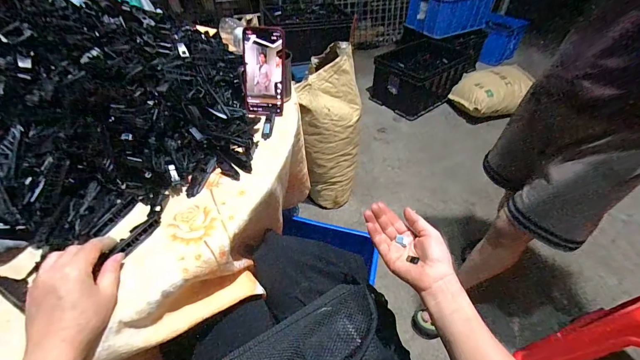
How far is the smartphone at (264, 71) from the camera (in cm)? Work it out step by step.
Edges: (263, 26), (265, 115)
Actual span parallel to the image plane ≈ 17.4 cm
Span in pixels = √((265 - 263)² + (115 - 26)²) = 89 px
Focal length ≈ 300 px
Distance from the camera = focal length × actual span / span in pixels = 300 × 17.4 / 89 = 58.7 cm
